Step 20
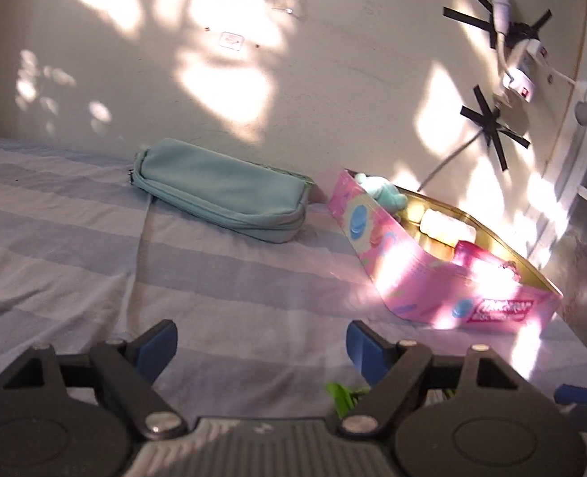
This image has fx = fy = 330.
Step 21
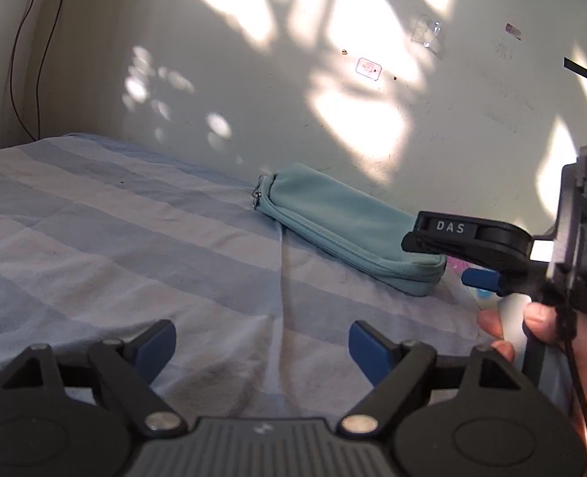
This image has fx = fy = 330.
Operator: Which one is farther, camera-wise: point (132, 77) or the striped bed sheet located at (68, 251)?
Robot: point (132, 77)
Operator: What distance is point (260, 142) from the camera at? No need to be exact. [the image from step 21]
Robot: about 46cm
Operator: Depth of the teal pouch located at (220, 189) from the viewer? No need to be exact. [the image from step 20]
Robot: about 38cm
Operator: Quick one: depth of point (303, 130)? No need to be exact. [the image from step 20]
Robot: about 51cm
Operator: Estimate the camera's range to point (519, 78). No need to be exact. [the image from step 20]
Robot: about 44cm
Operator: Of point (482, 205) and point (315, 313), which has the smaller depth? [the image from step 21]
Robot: point (315, 313)
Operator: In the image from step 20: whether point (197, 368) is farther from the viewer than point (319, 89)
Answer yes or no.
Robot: no
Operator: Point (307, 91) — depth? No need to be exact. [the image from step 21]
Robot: about 43cm
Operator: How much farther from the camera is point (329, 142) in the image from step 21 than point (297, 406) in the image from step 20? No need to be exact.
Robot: 27cm
